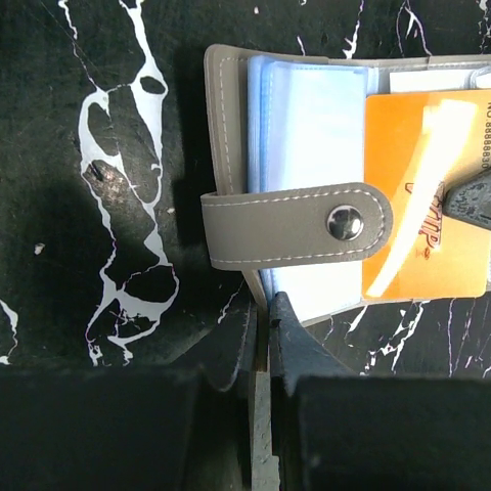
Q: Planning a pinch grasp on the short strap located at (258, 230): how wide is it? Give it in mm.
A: 20 millimetres
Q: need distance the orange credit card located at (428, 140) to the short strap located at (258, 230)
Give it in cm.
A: 8.8 centimetres
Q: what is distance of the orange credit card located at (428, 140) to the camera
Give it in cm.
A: 15.6 centimetres
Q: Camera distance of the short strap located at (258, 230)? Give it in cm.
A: 11.0 centimetres
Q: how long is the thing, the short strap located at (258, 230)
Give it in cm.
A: 5.2 centimetres
